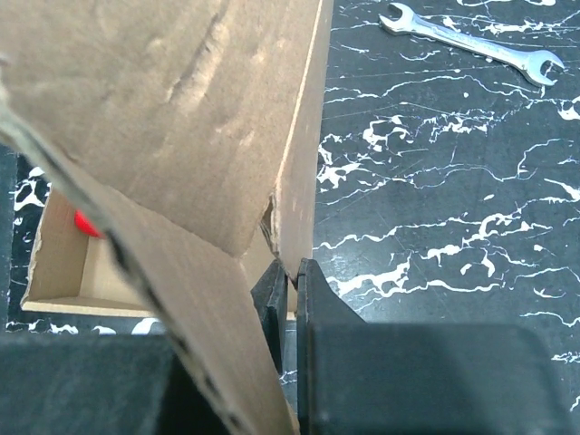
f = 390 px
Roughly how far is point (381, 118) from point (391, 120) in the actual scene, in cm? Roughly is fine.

roughly 1cm

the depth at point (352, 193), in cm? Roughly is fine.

roughly 34cm

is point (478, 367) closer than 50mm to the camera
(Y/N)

Y

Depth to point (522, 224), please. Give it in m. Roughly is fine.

roughly 0.33m

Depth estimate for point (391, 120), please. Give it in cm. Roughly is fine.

roughly 36cm

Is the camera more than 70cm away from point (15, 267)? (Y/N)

N

